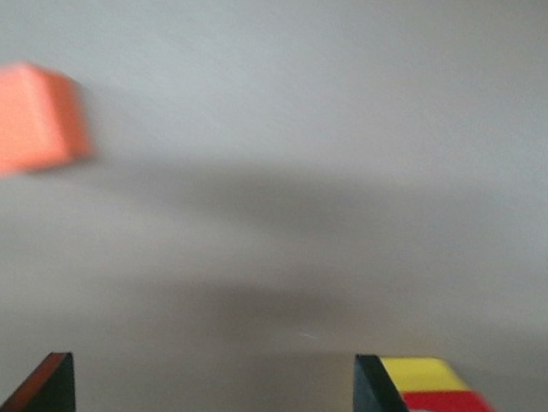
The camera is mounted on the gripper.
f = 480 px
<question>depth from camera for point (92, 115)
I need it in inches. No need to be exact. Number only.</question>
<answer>12</answer>
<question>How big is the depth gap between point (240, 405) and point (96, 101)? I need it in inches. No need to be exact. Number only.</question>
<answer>2</answer>
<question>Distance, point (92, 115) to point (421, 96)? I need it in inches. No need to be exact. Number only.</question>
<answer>8</answer>
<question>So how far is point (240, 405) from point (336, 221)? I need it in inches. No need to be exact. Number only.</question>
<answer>6</answer>
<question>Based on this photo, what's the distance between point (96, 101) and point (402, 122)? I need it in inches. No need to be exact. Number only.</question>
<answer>8</answer>
